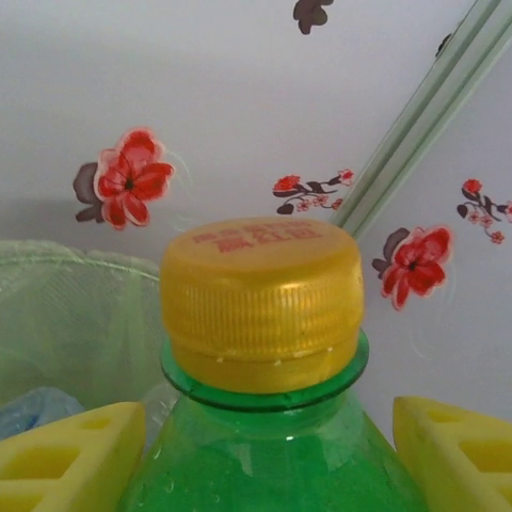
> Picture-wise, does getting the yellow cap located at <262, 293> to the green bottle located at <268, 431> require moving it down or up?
down
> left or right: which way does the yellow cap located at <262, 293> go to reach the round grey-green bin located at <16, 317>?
left
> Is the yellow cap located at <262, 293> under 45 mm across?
yes
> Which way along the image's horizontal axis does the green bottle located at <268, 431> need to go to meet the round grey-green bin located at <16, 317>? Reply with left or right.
left
